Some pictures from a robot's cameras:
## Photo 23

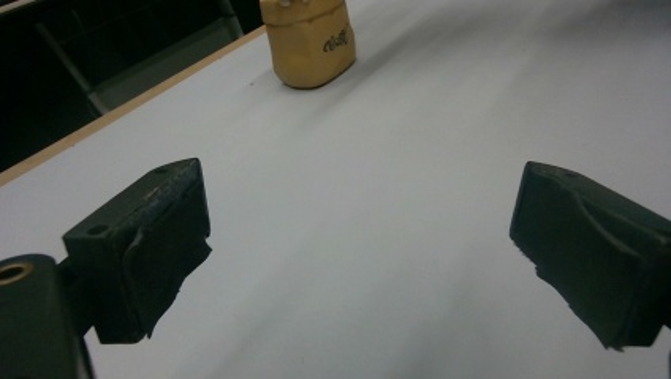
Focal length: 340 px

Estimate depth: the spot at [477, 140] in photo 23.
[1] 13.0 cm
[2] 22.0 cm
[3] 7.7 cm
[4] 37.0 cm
[2] 22.0 cm
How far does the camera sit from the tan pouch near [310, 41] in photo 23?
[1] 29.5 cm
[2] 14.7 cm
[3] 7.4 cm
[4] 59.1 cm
[1] 29.5 cm
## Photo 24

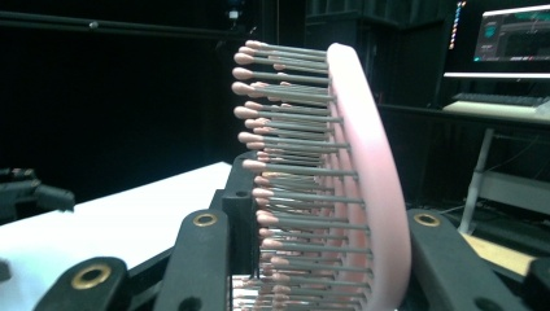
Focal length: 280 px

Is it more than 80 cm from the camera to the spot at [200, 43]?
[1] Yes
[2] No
[1] Yes
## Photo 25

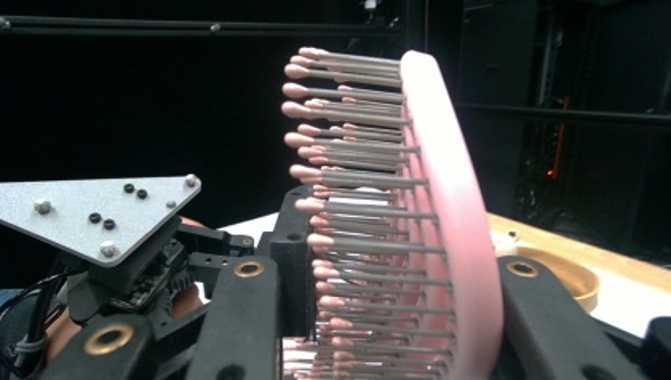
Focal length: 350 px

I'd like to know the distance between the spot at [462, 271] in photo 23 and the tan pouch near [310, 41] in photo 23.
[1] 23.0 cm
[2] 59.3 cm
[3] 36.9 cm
[1] 23.0 cm
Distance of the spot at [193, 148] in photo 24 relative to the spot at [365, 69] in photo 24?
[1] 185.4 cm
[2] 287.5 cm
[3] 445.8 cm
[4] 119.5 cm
[4] 119.5 cm
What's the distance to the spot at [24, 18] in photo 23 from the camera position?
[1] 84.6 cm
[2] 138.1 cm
[1] 84.6 cm
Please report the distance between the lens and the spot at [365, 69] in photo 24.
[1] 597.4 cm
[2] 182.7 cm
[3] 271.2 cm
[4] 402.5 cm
[2] 182.7 cm
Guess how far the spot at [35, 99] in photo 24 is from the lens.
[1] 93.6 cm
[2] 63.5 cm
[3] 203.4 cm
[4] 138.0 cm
[1] 93.6 cm
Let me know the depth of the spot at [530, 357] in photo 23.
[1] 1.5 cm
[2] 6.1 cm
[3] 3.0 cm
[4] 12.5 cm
[4] 12.5 cm
